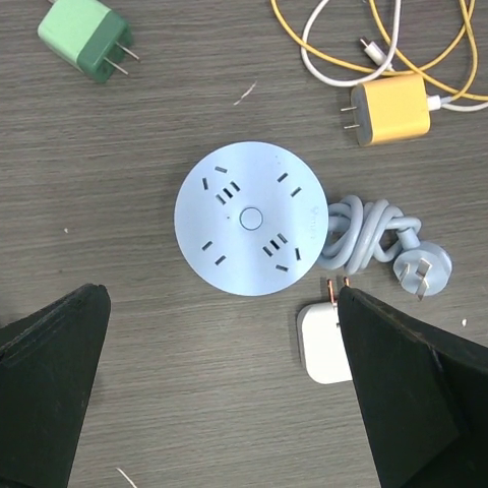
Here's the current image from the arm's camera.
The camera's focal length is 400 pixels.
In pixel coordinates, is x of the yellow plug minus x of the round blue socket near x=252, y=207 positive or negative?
Positive
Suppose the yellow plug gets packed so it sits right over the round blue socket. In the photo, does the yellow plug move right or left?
Left
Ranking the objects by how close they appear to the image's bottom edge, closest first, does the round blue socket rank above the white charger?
No
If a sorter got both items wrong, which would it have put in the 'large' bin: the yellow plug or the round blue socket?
The yellow plug
